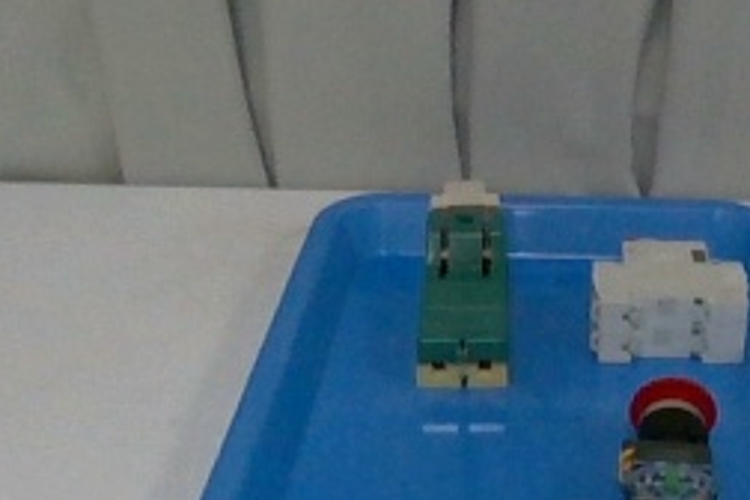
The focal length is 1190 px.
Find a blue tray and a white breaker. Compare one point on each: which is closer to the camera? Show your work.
Blue tray: pixel (370, 492), depth ≈ 51.1 cm
White breaker: pixel (668, 299), depth ≈ 58.2 cm
Comparison: 51.1 < 58.2
Closer: blue tray
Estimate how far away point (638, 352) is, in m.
0.594
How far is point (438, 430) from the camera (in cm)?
54.9
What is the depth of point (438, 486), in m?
0.516
